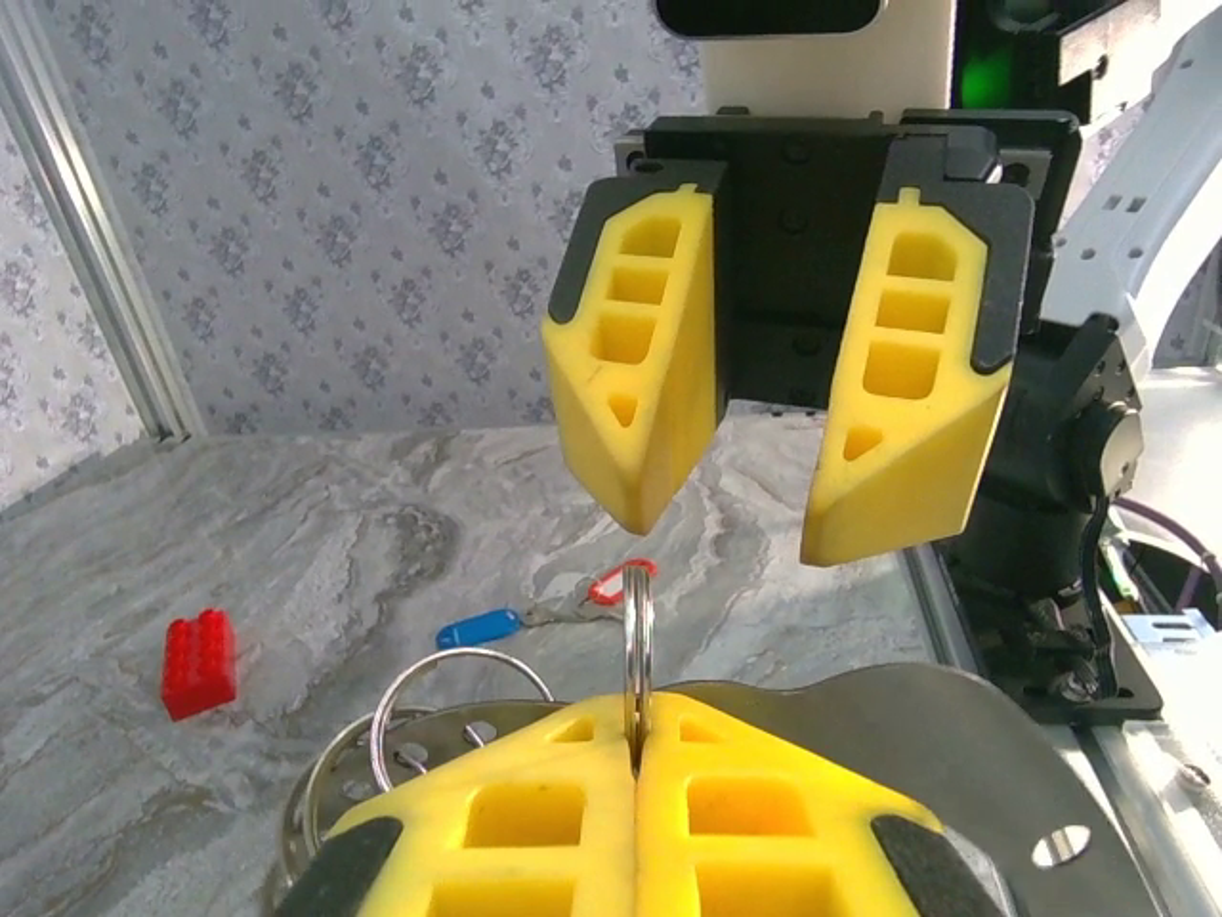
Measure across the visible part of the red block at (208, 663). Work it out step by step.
Physical size: about 3.6 cm
Edges: (165, 666), (234, 662)
Apparent size = sqrt((234 - 165)^2 + (666 - 662)^2) = 69 px
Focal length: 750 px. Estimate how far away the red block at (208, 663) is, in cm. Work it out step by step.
Distance = focal length * physical size / apparent size = 750 * 3.6 / 69 = 39.1 cm
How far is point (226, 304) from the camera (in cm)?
76.0
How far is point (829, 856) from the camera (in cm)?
5.9
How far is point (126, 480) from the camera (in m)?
0.663
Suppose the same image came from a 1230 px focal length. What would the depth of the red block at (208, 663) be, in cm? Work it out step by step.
Distance = focal length * physical size / apparent size = 1230 * 3.6 / 69 = 64.2 cm
